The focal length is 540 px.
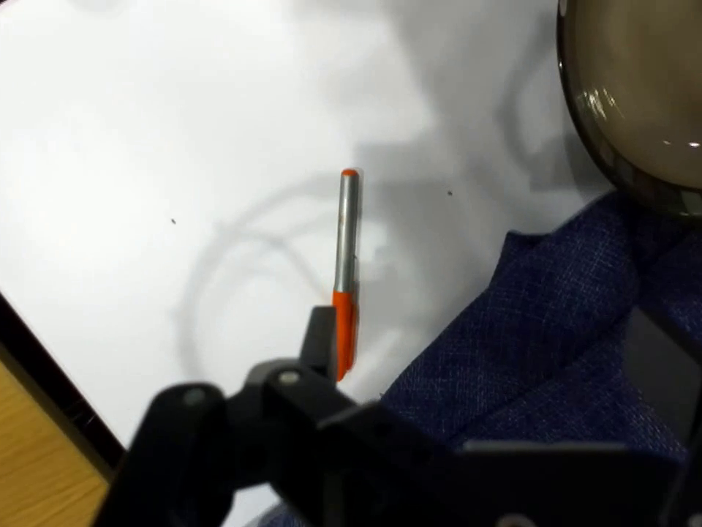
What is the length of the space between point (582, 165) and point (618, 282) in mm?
73

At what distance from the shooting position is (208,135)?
0.319 m

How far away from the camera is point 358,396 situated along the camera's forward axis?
36.9cm

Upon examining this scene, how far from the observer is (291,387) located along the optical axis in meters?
0.113

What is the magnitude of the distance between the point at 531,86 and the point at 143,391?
316 mm

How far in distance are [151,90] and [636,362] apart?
284mm

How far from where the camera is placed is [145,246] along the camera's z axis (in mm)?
342

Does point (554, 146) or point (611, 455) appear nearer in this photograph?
point (611, 455)

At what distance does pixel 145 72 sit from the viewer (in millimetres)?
309

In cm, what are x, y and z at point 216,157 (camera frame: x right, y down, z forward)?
(-7.9, -6.2, 32.2)

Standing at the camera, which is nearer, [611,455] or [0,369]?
[611,455]

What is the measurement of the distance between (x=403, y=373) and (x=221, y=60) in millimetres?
223

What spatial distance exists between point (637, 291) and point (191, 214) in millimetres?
269

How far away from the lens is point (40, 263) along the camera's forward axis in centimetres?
34.8

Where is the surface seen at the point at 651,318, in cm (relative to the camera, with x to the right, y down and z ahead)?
(8.2, 1.5, 14.2)

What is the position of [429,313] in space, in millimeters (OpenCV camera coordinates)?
(52, 33, 349)

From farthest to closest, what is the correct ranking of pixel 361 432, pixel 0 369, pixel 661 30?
1. pixel 0 369
2. pixel 661 30
3. pixel 361 432

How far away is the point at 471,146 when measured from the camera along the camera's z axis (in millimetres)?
314

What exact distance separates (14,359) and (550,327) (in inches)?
13.66

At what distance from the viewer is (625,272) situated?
29.8 cm

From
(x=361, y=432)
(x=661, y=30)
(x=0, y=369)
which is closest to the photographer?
(x=361, y=432)

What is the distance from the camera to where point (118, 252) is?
0.343m

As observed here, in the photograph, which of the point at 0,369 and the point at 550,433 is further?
the point at 0,369
